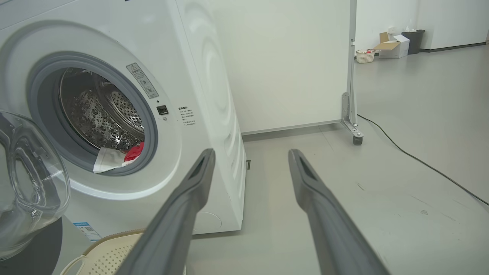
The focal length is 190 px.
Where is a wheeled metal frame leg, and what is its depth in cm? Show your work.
Position in the image: (357, 134)
Edges: (342, 98), (357, 144)
Size in pixels = √((357 − 342)² + (144 − 98)²) = 48 px
Actual size ≈ 25.4 cm
Depth = focal length × actual size ÷ size in pixels = 190 × 25.4 ÷ 48 = 100.5 cm
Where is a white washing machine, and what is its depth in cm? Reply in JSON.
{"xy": [112, 61], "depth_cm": 36.7}
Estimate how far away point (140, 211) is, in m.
0.596
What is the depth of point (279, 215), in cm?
68.2
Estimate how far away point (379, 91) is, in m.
1.500
